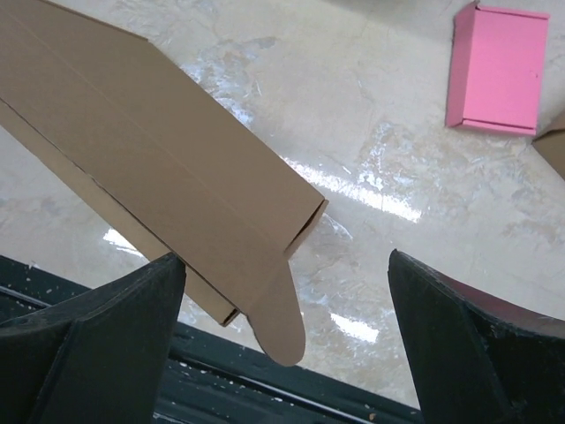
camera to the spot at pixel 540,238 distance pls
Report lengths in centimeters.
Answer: 39.4 centimeters
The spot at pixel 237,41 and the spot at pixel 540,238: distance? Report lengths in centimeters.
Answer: 41.2 centimeters
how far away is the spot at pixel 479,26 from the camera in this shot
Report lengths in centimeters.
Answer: 36.6 centimeters
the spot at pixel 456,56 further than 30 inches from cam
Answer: No
